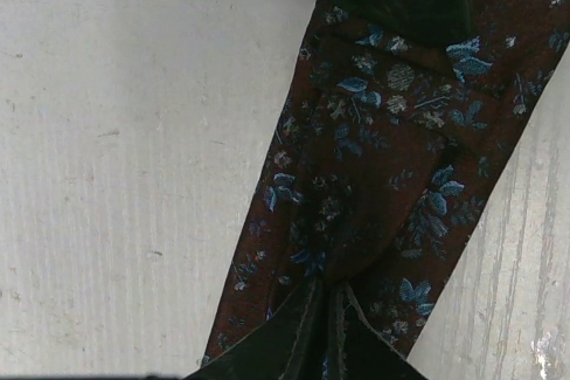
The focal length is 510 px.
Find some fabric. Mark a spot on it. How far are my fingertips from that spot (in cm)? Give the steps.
Where the fingertips would meet: pixel (326, 290), depth: about 14.9 cm
Fabric: pixel (403, 118), depth: about 13.5 cm
Forward = object depth - fingertip depth = 13.5 - 14.9 = -1.4 cm
Right of the fingertips: about 2.1 cm
Down from the fingertips: about -4.7 cm
Total distance = sqrt(forward^2 + right^2 + down^2) = sqrt((-1.4)^2 + 2.1^2 + (-4.7)^2) = 5.3 cm
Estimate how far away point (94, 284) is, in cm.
16.2
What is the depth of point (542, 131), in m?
0.141
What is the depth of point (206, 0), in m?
0.143
